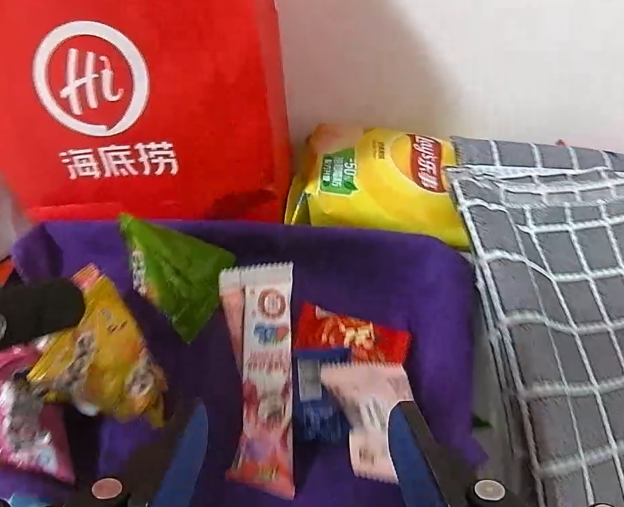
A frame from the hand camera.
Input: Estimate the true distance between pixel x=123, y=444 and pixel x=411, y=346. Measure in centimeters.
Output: 18.9 centimetres
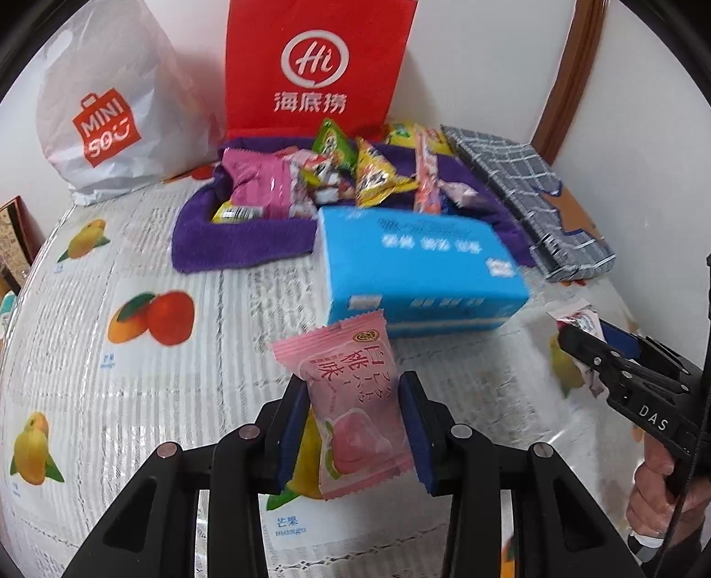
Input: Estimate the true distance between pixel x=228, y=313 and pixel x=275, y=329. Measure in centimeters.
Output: 3.9 centimetres
